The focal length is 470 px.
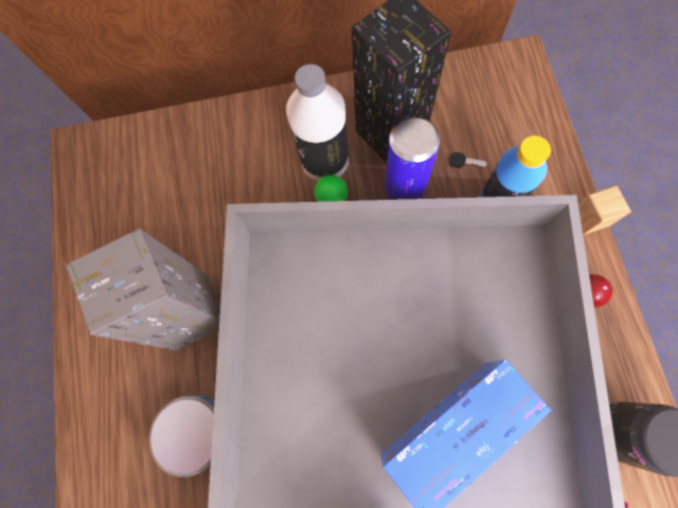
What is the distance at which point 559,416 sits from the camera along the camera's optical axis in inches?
21.02

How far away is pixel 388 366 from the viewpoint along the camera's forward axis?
0.559m

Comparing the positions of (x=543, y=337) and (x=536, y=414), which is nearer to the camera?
(x=536, y=414)

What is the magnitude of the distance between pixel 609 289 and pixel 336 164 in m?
0.354

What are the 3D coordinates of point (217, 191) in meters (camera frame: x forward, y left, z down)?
(0.637, 0.165, -0.086)

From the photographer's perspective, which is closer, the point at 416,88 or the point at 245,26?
the point at 416,88

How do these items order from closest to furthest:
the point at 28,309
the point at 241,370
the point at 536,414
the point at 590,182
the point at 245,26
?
1. the point at 536,414
2. the point at 241,370
3. the point at 590,182
4. the point at 245,26
5. the point at 28,309

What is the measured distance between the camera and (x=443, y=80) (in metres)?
0.664

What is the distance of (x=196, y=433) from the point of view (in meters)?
0.520

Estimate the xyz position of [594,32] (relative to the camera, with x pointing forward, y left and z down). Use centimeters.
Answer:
(137.3, -75.0, -65.0)

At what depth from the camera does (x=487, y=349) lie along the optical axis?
0.558 m

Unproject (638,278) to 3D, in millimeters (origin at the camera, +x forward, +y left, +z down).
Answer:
(1174, -749, 62)

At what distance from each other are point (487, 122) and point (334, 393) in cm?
41.4

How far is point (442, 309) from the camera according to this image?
22.60 inches

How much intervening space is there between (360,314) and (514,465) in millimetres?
240

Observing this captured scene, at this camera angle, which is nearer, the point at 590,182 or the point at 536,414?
the point at 536,414

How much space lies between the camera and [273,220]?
57.5 centimetres

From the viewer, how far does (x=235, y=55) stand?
0.749 metres

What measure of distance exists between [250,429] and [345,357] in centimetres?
13.9

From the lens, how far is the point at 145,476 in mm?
544

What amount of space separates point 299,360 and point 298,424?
0.074 meters

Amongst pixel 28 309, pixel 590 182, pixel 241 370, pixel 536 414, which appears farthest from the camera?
pixel 28 309

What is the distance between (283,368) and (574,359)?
33.2 cm
